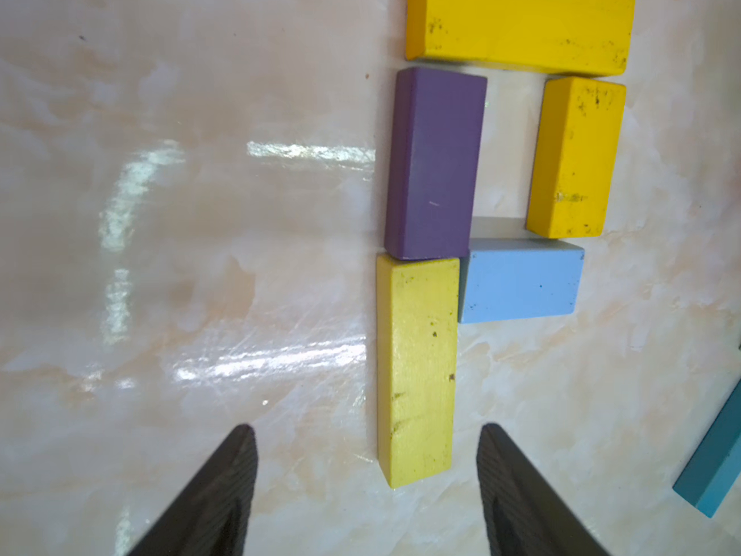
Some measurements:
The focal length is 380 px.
Input: How far is the long yellow block @ [520, 8] from the purple block @ [435, 163]? I need it in cm. Digits only.
Output: 5.7
Input: Camera distance of the paler yellow block @ [416, 370]? I need it in cm. Digits only.
Output: 14.6
Input: Would a ruler show the short yellow block @ [575, 157] as wider than 2 centimeters? Return a boolean.
Output: true
Input: In this image, which is closer: the light blue block @ [520, 287] or the long yellow block @ [520, 8]?
Output: long yellow block
